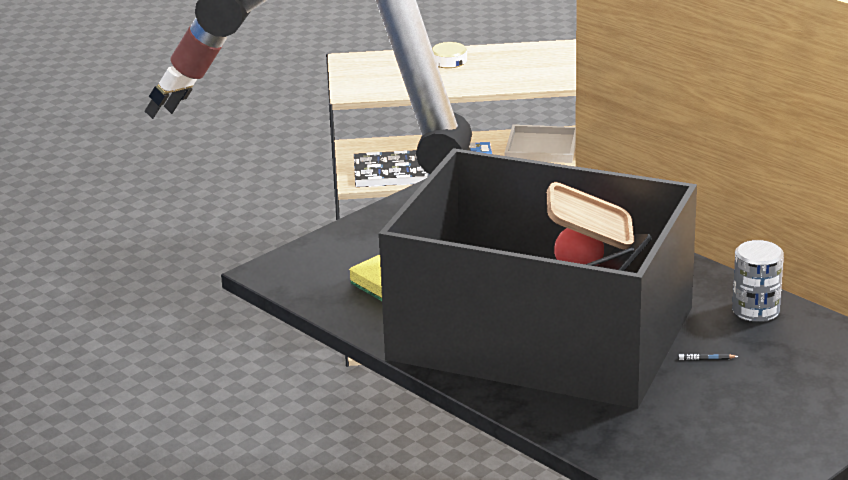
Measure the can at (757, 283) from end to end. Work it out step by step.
True size ≈ 12.6 cm
Endpoints: (755, 321), (760, 240)
Size in pixels = sqrt((760 - 755)^2 + (321 - 240)^2) = 81 px
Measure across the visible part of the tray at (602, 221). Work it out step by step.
True size ≈ 14.6 cm
Endpoints: (547, 199), (632, 233)
Size in pixels = sqrt((632 - 547)^2 + (233 - 199)^2) = 92 px
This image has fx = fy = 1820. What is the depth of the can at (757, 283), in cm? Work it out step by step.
Distance from the camera = focal length * true size / size in pixels = 1820 * 12.6 / 81 = 283.1 cm
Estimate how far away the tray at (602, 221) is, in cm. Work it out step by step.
Distance from the camera = focal length * true size / size in pixels = 1820 * 14.6 / 92 = 288.8 cm
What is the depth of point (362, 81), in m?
4.25
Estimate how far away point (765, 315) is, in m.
2.82
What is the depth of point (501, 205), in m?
2.91
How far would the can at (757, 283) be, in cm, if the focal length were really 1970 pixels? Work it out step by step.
Distance from the camera = focal length * true size / size in pixels = 1970 * 12.6 / 81 = 306.4 cm
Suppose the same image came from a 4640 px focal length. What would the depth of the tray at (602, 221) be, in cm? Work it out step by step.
Distance from the camera = focal length * true size / size in pixels = 4640 * 14.6 / 92 = 736.3 cm
